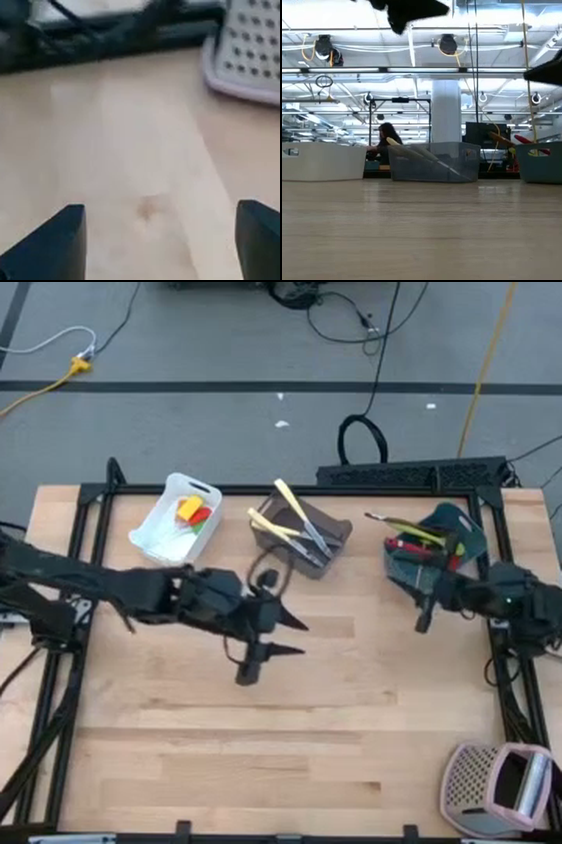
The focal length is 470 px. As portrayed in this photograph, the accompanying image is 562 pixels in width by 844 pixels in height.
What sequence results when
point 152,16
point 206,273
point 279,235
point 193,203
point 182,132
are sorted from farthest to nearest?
point 152,16, point 182,132, point 193,203, point 206,273, point 279,235

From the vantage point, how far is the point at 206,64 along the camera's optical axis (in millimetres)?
519

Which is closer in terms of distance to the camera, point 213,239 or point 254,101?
point 213,239

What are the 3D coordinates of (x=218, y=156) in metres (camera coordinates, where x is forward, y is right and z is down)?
(0.444, 0.072, 0.015)

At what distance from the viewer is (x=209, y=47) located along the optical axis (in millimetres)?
532

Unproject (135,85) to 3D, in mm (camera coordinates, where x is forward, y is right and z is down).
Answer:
(522, -6, -60)

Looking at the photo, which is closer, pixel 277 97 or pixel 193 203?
pixel 193 203

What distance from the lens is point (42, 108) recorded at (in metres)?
0.495

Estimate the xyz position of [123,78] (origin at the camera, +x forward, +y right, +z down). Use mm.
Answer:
(531, -19, -70)

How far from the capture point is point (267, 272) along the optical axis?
89mm

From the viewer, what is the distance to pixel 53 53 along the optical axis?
53.9 centimetres

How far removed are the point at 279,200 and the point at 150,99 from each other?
0.171 meters

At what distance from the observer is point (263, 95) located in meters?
0.479

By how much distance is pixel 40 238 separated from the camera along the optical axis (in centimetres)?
8.5

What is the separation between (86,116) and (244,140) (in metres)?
0.159

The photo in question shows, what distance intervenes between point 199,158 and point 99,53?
188 mm

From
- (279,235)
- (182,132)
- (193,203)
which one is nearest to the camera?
(279,235)

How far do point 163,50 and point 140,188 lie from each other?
0.211 m

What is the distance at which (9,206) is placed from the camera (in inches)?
15.86

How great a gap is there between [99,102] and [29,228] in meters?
0.166

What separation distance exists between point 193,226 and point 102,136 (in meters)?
0.133

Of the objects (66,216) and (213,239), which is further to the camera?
(213,239)

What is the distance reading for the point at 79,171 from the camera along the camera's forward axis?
1.417 ft
